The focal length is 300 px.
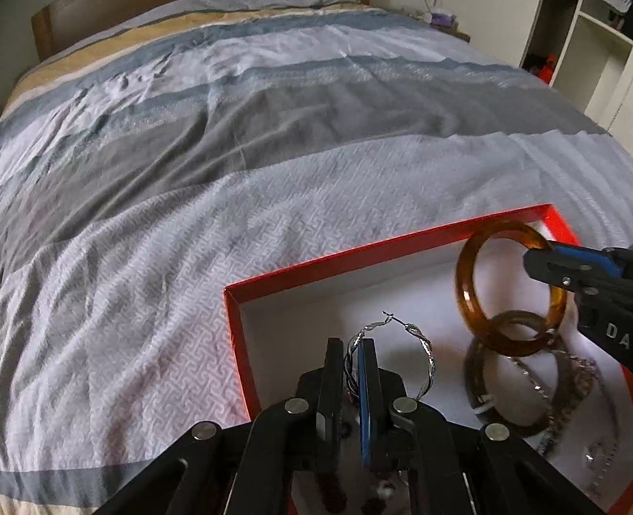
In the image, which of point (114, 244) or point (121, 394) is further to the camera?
point (114, 244)

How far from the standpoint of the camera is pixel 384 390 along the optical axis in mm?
80

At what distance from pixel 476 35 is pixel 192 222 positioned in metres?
1.76

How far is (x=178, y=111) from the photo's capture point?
0.30 meters

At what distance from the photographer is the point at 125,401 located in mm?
123

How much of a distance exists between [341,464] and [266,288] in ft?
0.29

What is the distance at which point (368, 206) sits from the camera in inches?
7.72

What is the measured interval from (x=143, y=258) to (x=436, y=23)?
70.95 inches

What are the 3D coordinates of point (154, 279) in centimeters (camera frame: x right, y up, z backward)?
(-10.3, -1.3, -16.9)

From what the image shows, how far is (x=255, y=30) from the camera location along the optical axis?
601mm

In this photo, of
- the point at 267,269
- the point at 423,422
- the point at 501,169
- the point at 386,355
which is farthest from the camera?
the point at 501,169

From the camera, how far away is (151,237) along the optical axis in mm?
188

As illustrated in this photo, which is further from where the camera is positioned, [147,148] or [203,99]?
[203,99]

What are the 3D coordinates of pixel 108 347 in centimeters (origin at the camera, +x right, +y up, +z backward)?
(-12.7, -5.1, -14.0)

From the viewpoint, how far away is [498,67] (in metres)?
0.43

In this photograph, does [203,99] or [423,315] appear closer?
[423,315]

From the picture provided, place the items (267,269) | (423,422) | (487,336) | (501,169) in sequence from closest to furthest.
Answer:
(423,422) < (487,336) < (267,269) < (501,169)

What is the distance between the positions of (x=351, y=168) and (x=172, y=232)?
0.14m

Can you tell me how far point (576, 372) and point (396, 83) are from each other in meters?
0.36

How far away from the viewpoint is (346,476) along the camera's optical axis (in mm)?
107

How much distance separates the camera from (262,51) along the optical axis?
0.44m

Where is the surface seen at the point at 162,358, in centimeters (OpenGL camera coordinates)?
(-8.5, -5.3, -14.0)

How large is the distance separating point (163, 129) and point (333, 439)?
334 mm
